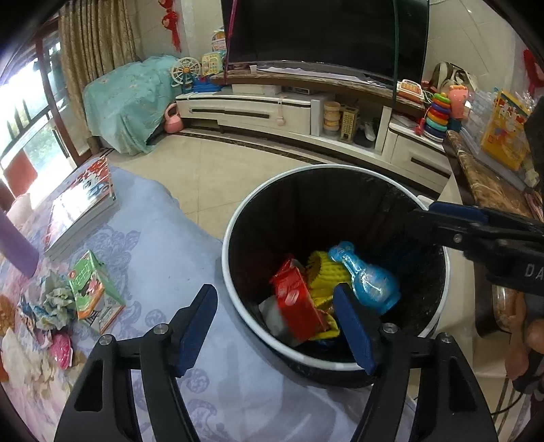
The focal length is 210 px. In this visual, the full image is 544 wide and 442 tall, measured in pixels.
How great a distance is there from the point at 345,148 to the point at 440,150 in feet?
1.711

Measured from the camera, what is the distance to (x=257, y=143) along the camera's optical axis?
130.3cm

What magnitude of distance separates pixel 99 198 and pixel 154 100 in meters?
1.583

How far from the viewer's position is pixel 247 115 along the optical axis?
1.199 m

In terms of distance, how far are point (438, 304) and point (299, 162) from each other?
44.04 inches

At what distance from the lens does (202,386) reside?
4.87 inches

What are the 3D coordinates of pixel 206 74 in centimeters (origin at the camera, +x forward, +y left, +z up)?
(121.3, 51.3, 118.0)

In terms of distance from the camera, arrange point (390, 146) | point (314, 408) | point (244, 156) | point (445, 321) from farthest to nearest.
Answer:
point (244, 156), point (390, 146), point (445, 321), point (314, 408)

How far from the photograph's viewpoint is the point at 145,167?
131.3 cm

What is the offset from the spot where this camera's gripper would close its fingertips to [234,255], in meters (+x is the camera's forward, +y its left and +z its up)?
(0.045, 0.034, 0.017)

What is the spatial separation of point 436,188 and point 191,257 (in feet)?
3.888

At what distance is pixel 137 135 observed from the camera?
1272 millimetres

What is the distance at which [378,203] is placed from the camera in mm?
230

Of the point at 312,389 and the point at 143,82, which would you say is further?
the point at 143,82

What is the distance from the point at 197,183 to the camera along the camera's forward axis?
1.127 m

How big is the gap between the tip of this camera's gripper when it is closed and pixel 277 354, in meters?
0.048

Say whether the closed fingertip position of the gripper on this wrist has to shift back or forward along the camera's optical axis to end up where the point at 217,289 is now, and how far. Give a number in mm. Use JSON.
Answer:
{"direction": "forward", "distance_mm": 43}

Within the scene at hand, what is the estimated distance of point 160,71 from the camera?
115.8cm

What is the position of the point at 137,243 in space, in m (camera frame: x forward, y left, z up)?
(0.205, 0.155, -0.011)

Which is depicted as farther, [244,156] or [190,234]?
[244,156]

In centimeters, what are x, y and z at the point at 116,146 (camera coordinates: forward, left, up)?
(120.1, 121.9, 66.5)

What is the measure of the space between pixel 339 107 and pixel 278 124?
1.217ft

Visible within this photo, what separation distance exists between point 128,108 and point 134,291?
1.621 m

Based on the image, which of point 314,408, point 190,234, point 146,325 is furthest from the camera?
point 190,234

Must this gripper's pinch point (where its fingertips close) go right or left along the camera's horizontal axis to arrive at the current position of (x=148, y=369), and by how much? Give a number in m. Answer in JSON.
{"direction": "left", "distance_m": 0.042}

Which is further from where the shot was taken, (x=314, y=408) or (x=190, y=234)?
(x=190, y=234)

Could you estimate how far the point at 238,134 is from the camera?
4.610 ft
